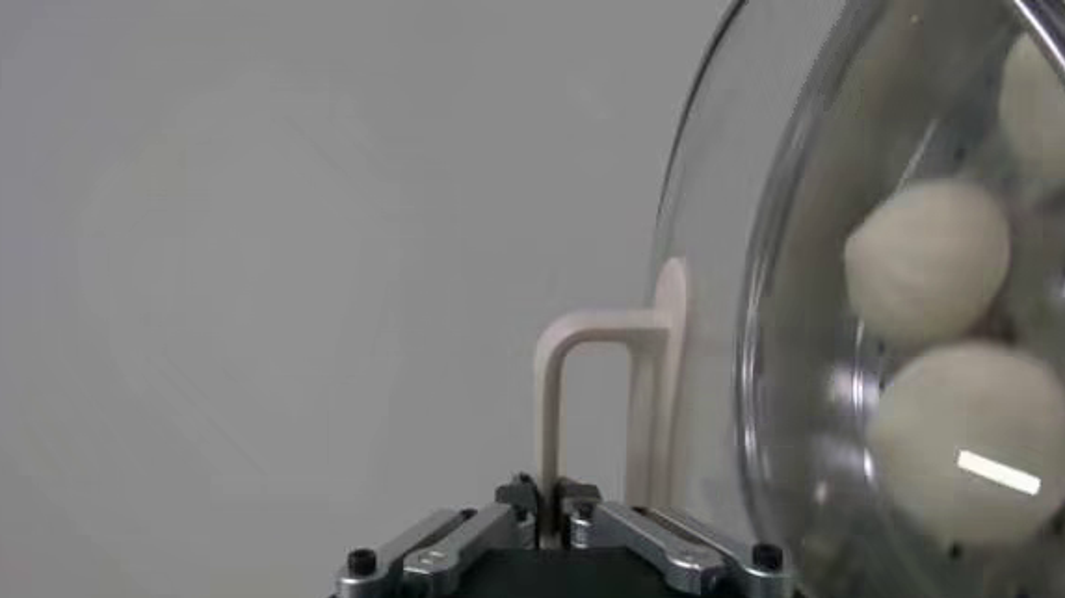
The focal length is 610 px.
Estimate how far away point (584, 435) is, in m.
0.557
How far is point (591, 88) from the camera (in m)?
0.489
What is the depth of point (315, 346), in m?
0.541
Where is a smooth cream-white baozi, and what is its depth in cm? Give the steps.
Location: (926, 257)
Opposite edges: (926, 182), (926, 342)
Size in the image = 342 − 182 = 160 px
Actual size ≈ 7.2 cm
Depth = focal length × actual size / size in the image = 610 × 7.2 / 160 = 27.4 cm
